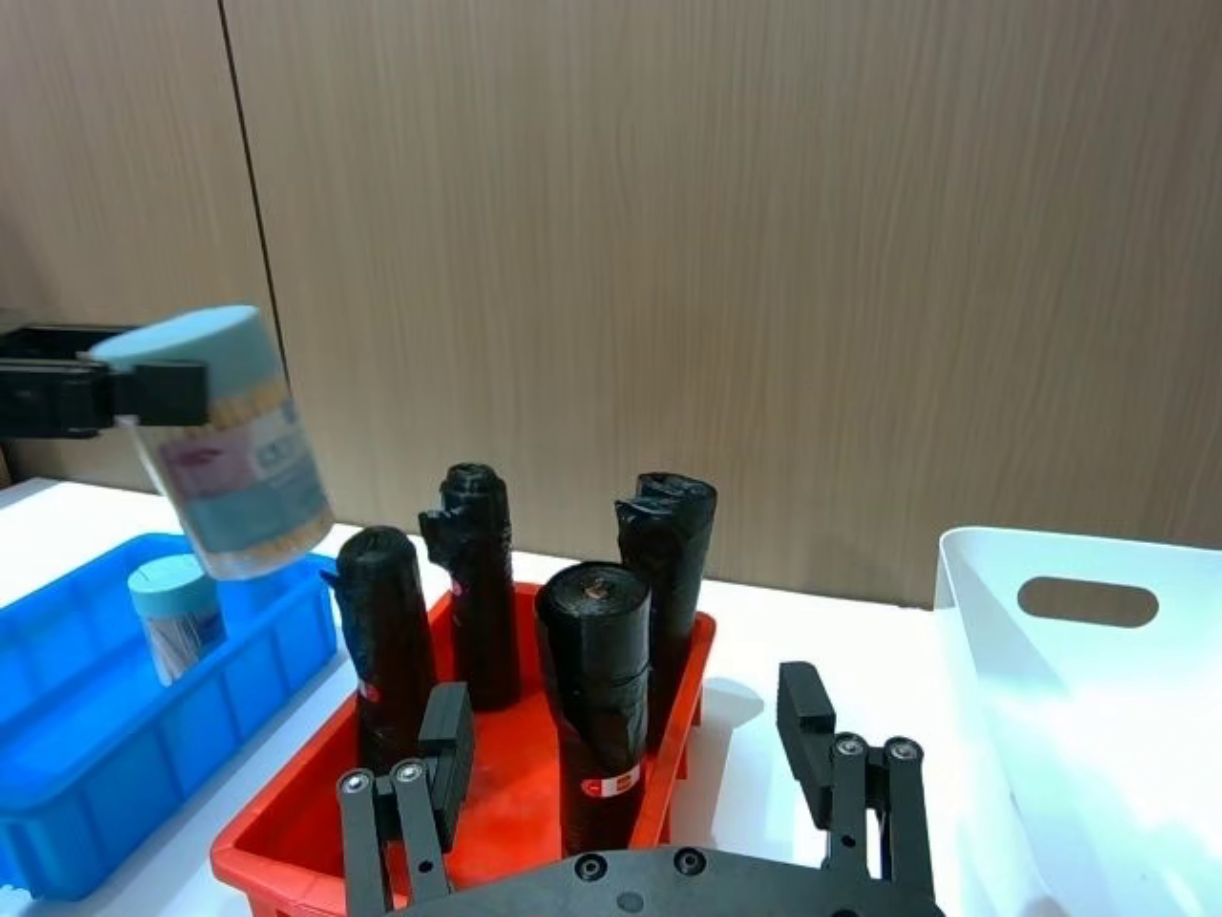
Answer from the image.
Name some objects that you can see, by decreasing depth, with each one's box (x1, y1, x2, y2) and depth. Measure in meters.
1. white plastic basket: [936, 527, 1222, 917]; 0.448 m
2. black plastic bag roll: [418, 462, 519, 711]; 0.443 m
3. black plastic bag roll: [615, 472, 718, 749]; 0.411 m
4. blue plastic basket: [0, 535, 336, 900]; 0.362 m
5. black plastic bag roll: [323, 527, 437, 776]; 0.346 m
6. red plastic bin: [212, 585, 716, 917]; 0.340 m
7. black plastic bag roll: [537, 562, 649, 856]; 0.304 m

